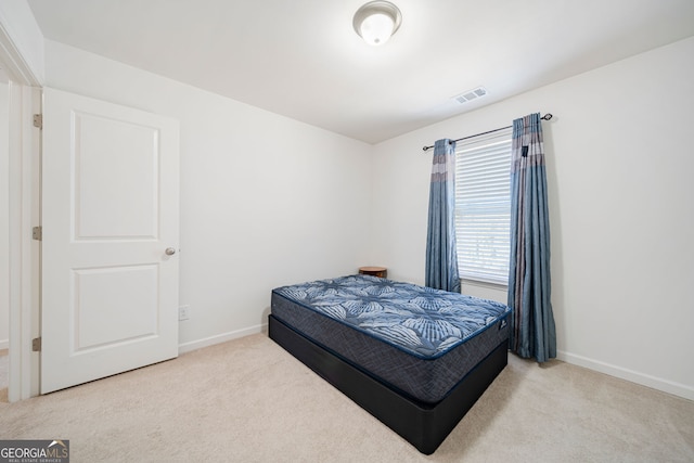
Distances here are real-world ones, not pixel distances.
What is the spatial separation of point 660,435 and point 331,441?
1.79m

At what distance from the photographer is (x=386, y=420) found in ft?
4.84

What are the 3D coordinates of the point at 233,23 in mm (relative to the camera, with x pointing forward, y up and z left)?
(1660, 1334, 726)

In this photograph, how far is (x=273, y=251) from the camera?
2.94 m

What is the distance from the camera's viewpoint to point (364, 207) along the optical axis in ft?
12.8

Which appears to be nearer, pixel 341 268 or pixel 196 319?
pixel 196 319

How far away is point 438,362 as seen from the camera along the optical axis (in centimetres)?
134

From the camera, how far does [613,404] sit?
1.66 m

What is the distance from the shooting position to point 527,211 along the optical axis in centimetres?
228

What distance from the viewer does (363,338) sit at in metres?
1.66

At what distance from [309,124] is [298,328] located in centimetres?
238

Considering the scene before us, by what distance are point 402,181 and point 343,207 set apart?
894 mm

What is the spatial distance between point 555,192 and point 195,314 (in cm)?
343

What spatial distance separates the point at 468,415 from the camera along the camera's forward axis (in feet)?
5.15

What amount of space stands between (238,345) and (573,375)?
2.84 metres

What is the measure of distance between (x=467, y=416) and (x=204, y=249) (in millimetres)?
2461

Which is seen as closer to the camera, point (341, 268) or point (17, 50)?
point (17, 50)

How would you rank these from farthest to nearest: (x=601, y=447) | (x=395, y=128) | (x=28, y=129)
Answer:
(x=395, y=128)
(x=28, y=129)
(x=601, y=447)

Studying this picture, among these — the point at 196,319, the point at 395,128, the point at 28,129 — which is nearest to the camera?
the point at 28,129

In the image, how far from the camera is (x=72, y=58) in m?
1.88

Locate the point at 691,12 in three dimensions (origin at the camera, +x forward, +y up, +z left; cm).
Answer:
(154, 130, -205)

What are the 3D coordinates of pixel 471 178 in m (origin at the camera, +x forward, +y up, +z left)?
(2.88, 0.59, -1.38)
